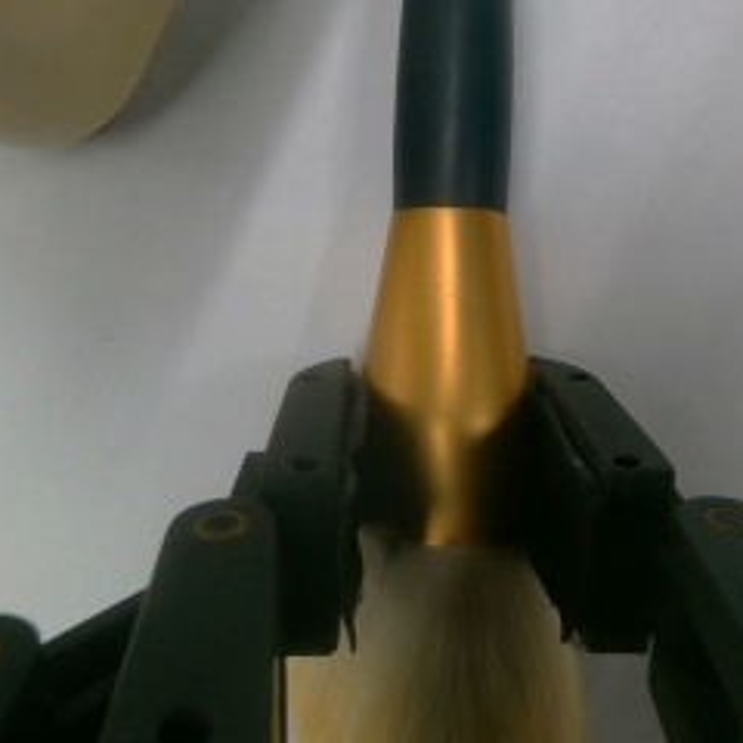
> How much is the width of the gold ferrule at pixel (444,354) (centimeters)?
That'd be about 2.0 cm.
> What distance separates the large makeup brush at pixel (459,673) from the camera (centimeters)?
About 7.8 cm from the camera.
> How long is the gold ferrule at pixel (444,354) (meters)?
My estimate is 0.040 m.
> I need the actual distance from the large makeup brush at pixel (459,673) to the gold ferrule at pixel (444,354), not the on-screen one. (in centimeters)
~3.7 cm
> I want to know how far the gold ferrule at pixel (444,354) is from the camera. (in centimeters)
I'd estimate 8.0 cm.
